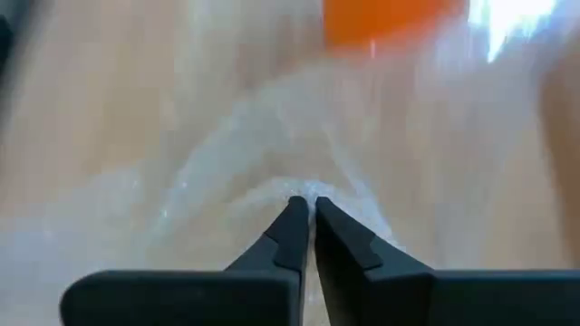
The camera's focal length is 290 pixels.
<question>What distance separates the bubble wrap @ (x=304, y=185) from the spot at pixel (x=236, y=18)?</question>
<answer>~0.145 m</answer>
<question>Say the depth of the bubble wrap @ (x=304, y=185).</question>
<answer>~0.198 m</answer>
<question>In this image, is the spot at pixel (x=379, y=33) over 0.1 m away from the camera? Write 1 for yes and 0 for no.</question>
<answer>1</answer>
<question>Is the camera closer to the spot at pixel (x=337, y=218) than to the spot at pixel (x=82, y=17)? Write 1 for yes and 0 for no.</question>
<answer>1</answer>
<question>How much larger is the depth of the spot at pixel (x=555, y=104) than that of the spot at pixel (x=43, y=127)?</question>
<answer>~0.032 m</answer>
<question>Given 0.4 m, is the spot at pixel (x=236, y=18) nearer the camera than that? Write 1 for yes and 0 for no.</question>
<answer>1</answer>
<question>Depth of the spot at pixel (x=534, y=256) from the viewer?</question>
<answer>~0.194 m</answer>
